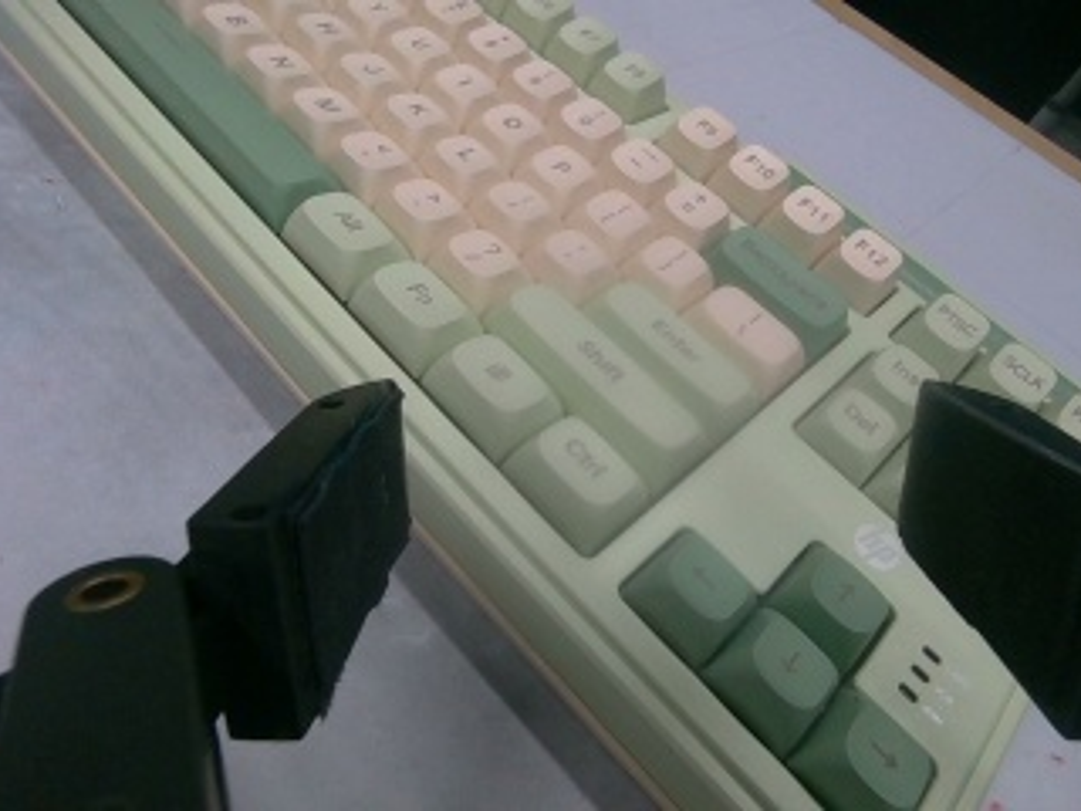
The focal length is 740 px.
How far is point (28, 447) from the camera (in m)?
0.132
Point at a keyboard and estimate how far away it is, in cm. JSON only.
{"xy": [484, 228], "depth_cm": 16.8}
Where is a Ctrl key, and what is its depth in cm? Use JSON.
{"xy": [586, 488], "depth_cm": 12.9}
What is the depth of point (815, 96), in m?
0.333
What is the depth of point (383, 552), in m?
0.091
